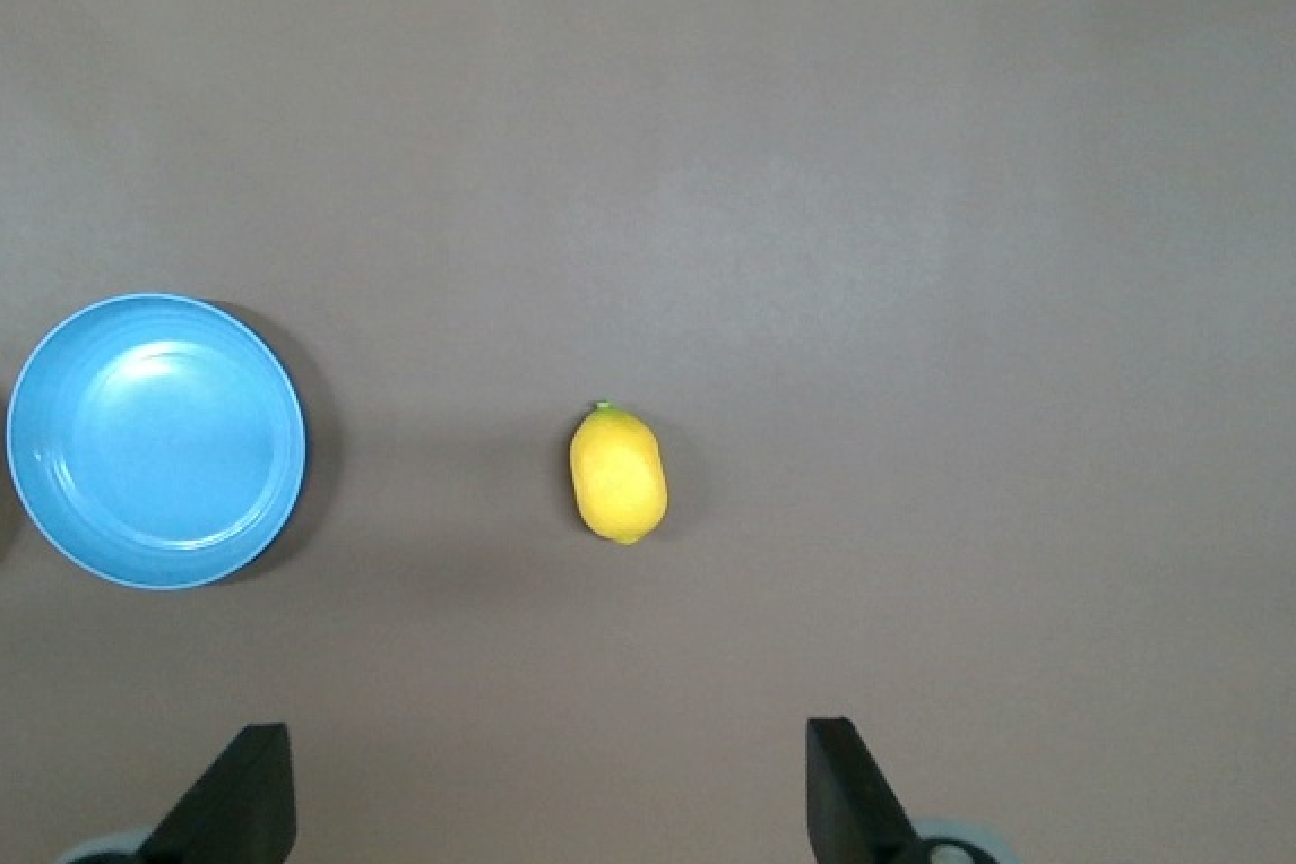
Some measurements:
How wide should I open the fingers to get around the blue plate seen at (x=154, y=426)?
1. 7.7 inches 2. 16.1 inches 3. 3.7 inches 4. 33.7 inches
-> 1. 7.7 inches
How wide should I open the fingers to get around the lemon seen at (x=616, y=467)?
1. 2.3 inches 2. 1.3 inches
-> 1. 2.3 inches
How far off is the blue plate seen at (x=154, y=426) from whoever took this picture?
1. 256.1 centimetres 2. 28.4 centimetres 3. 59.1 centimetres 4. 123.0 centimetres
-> 3. 59.1 centimetres
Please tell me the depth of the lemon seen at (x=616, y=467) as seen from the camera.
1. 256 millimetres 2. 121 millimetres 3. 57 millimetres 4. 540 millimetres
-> 4. 540 millimetres
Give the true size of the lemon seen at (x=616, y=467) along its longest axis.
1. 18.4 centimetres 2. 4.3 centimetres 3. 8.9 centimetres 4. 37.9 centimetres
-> 3. 8.9 centimetres
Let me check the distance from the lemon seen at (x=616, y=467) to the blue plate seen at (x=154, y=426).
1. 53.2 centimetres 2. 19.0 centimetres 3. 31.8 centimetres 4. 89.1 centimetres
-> 3. 31.8 centimetres
